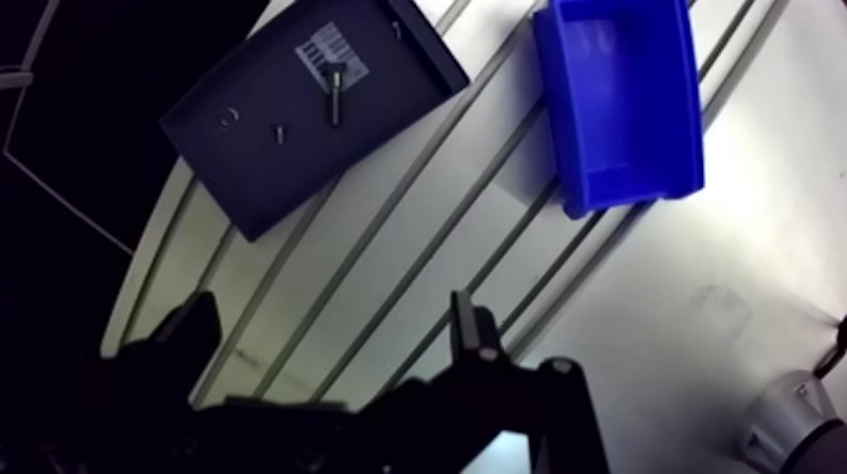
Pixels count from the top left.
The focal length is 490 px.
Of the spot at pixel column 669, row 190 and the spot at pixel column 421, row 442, the spot at pixel column 421, row 442 is higher.
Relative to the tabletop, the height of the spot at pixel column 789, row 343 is 0.0 cm.
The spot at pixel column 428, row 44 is 2.7 cm above the tabletop.
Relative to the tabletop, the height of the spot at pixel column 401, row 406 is 29.8 cm.
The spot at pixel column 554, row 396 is 29.1 cm above the tabletop.
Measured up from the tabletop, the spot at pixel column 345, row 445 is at 31.2 cm.
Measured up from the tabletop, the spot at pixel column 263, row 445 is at 30.8 cm.
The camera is 38.0 cm above the tabletop.
